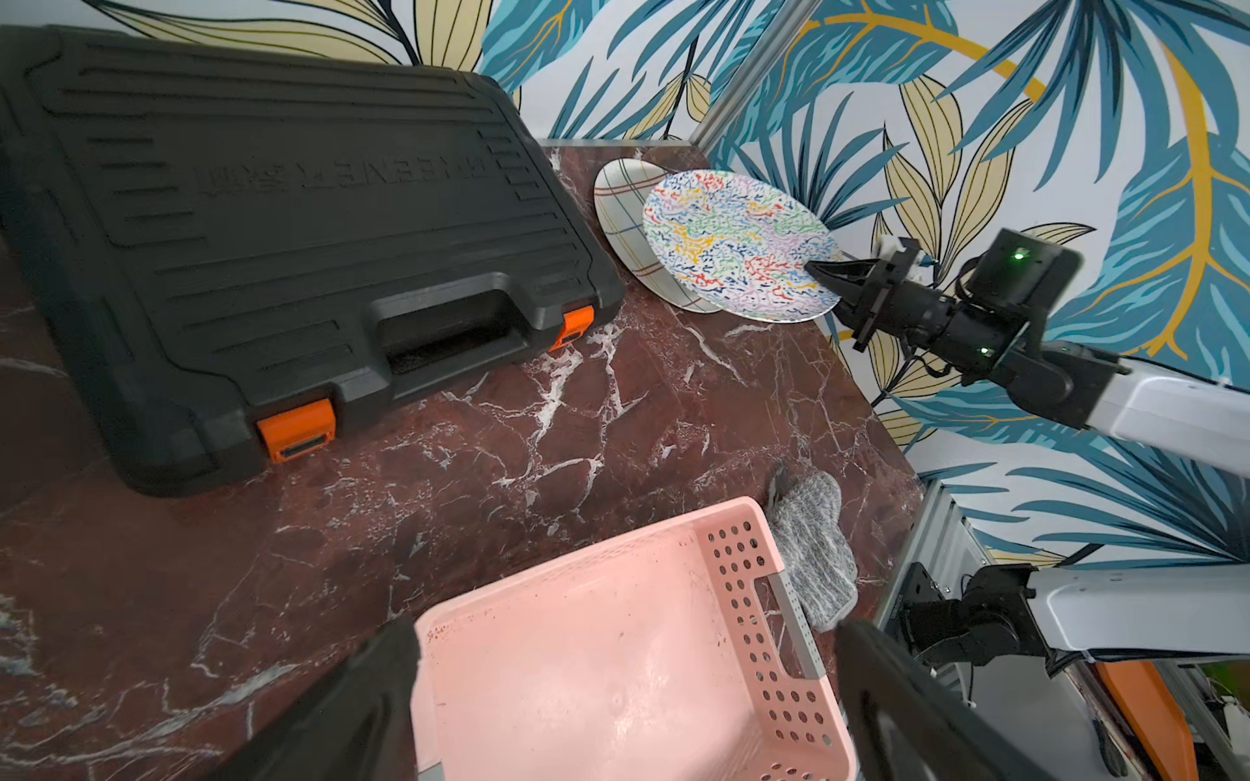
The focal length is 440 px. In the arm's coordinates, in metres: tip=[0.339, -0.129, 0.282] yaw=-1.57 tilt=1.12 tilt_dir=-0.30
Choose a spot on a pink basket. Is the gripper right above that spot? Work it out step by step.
Pink basket: at (601, 668)
Where the gripper would land: (415, 669)
Error right in the image ≈ 0.138 m
Error up in the image ≈ 0.001 m
Image right, in the arm's axes = (cos(yaw), sin(yaw)) = (cos(-1.57), sin(-1.57)) = (0.001, -1.000)
Image up, in the arm's axes = (-sin(yaw), cos(yaw)) = (1.000, 0.001)
Move = error right × image right + error up × image up = 0.138 × (0.001, -1.000) + 0.001 × (1.000, 0.001) = (0.001, -0.138) m
Goal = tip + move = (0.339, -0.129) + (0.001, -0.138) = (0.340, -0.267) m
Length of the move = √(0.001² + (-0.138)²) = 0.138 m
Lined up (within 0.02 m)? 0.138 ≥ 0.02, so no
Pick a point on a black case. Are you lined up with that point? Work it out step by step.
Black case: at (288, 232)
Where the gripper would land: (415, 669)
Error right in the image ≈ -0.143 m
Error up in the image ≈ 0.226 m
Image right, in the arm's axes = (cos(yaw), sin(yaw)) = (cos(-1.57), sin(-1.57)) = (0.001, -1.000)
Image up, in the arm's axes = (-sin(yaw), cos(yaw)) = (1.000, 0.001)
Move = error right × image right + error up × image up = -0.143 × (0.001, -1.000) + 0.226 × (1.000, 0.001) = (0.226, 0.143) m
Goal = tip + move = (0.339, -0.129) + (0.226, 0.143) = (0.565, 0.014) m
Length of the move = √(0.226² + 0.143²) = 0.267 m
Lined up (within 0.02 m)? 0.267 ≥ 0.02, so no
